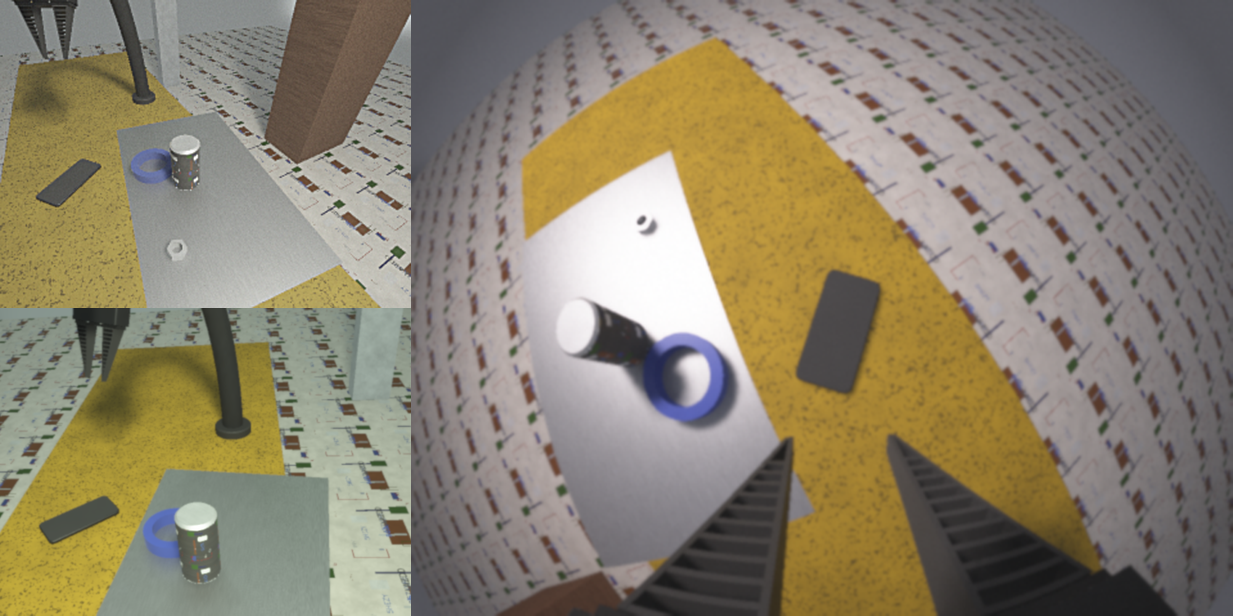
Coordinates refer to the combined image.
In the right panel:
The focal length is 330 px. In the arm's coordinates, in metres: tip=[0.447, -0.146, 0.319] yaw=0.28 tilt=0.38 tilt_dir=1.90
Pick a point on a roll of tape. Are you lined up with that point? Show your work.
Roll of tape: pixel (657, 375)
Spot straight below the gripper: (830, 411)
Offset right in the image ≈ -0.216 m
Offset up in the image ≈ 0.037 m
Image right, in the arm's axes = (cos(yaw), sin(yaw)) = (cos(0.28), sin(0.28)) = (0.961, 0.276)
Image up, in the arm's axes = (-sin(yaw), cos(yaw)) = (-0.276, 0.961)
Move = offset right * image right + offset up * image up = -0.216 * (0.961, 0.276) + 0.037 * (-0.276, 0.961) = (-0.218, -0.024) m
Goal = tip + move = (0.447, -0.146) + (-0.218, -0.024) = (0.229, -0.170) m
Distance to move = sqrt((-0.218)^2 + (-0.024)^2) = 0.219 m
Lined up (within 0.02 m)? 0.219 >= 0.02, so no
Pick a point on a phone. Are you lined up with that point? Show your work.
Phone: pixel (839, 330)
Spot straight below the gripper: (830, 411)
Offset right in the image ≈ 0.013 m
Offset up in the image ≈ 0.095 m
Image right, in the arm's axes = (cos(yaw), sin(yaw)) = (cos(0.28), sin(0.28)) = (0.961, 0.276)
Image up, in the arm's axes = (-sin(yaw), cos(yaw)) = (-0.276, 0.961)
Move = offset right * image right + offset up * image up = 0.013 * (0.961, 0.276) + 0.095 * (-0.276, 0.961) = (-0.014, 0.095) m
Goal = tip + move = (0.447, -0.146) + (-0.014, 0.095) = (0.433, -0.051) m
Distance to move = sqrt((-0.014)^2 + 0.095^2) = 0.096 m
Lined up (within 0.02 m)? 0.096 >= 0.02, so no
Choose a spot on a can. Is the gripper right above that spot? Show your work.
Can: pixel (601, 334)
Spot straight below the gripper: (830, 411)
Offset right in the image ≈ -0.237 m
Offset up in the image ≈ 0.072 m
Image right, in the arm's axes = (cos(yaw), sin(yaw)) = (cos(0.28), sin(0.28)) = (0.961, 0.276)
Image up, in the arm's axes = (-sin(yaw), cos(yaw)) = (-0.276, 0.961)
Move = offset right * image right + offset up * image up = -0.237 * (0.961, 0.276) + 0.072 * (-0.276, 0.961) = (-0.248, 0.004) m
Goal = tip + move = (0.447, -0.146) + (-0.248, 0.004) = (0.199, -0.142) m
Distance to move = sqrt((-0.248)^2 + 0.004^2) = 0.248 m
Lined up (within 0.02 m)? 0.248 >= 0.02, so no
